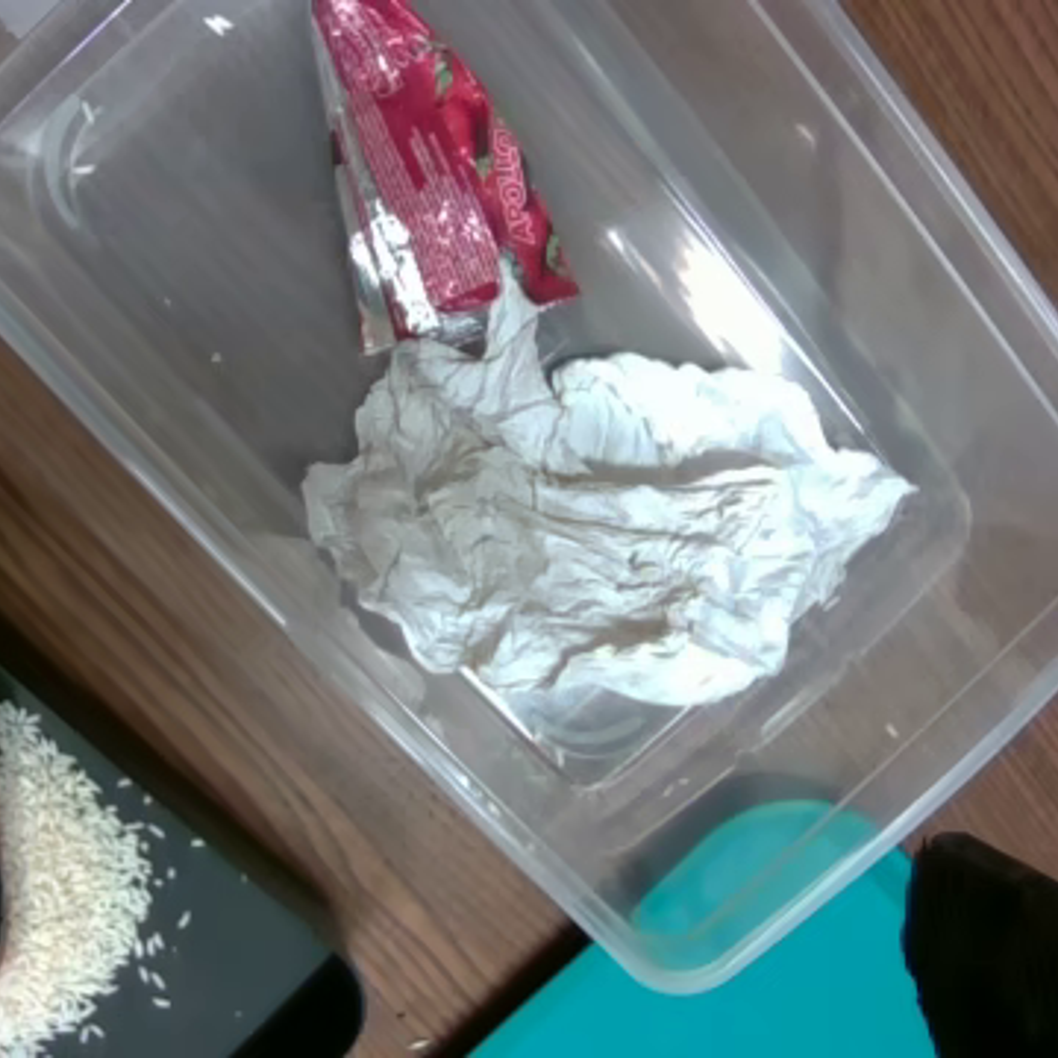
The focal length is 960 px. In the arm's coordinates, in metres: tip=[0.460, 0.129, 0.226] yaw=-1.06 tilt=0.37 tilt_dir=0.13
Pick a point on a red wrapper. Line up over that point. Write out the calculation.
Red wrapper: at (448, 218)
Where the gripper would land: (360, 575)
Gap right in the picture ≈ 0.025 m
Gap up in the picture ≈ 0.103 m
Picture right, in the arm's axes = (cos(yaw), sin(yaw)) = (cos(-1.06), sin(-1.06)) = (0.489, -0.872)
Picture up, in the arm's axes = (-sin(yaw), cos(yaw)) = (0.872, 0.489)
Move = gap right × picture right + gap up × picture up = 0.025 × (0.489, -0.872) + 0.103 × (0.872, 0.489) = (0.102, 0.029) m
Target = tip + move = (0.460, 0.129) + (0.102, 0.029) = (0.562, 0.158) m
Length of the move = √(0.102² + 0.029²) = 0.106 m
Lined up to begin with (within 0.02 m)? 0.106 ≥ 0.02, so no
